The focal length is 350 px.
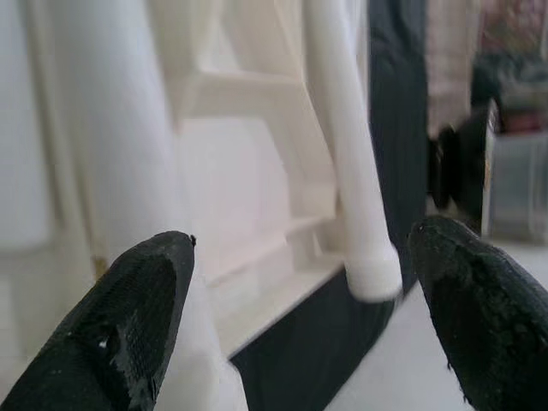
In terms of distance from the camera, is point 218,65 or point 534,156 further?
point 534,156

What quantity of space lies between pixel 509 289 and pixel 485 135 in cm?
104.1

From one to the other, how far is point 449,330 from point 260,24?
21.9 centimetres

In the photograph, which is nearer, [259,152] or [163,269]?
[163,269]

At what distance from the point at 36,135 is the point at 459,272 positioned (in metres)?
0.137

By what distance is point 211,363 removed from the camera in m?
0.135

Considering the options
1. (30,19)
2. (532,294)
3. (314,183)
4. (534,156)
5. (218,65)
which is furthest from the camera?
(534,156)

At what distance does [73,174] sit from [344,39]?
0.232m

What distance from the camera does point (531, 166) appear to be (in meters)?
0.892

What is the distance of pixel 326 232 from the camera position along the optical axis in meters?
0.326

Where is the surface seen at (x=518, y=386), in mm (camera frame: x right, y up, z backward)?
(44, -33, -60)

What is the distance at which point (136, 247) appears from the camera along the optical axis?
0.084 metres

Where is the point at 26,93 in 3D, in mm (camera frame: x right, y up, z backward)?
(-83, 36, -116)

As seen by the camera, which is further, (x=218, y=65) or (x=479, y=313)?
(x=218, y=65)

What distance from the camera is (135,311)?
0.066 m

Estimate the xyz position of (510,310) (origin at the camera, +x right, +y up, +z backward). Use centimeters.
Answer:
(4.3, -2.0, -6.1)

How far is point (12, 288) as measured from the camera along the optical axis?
5.07 inches

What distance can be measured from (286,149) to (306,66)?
67 mm

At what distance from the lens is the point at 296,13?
0.256 metres

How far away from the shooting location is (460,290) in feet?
0.244

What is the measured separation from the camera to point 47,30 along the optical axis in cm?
11.7

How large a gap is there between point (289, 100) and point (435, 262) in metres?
0.207

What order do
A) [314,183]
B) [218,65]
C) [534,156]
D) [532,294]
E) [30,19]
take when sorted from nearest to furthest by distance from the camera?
[532,294] → [30,19] → [218,65] → [314,183] → [534,156]
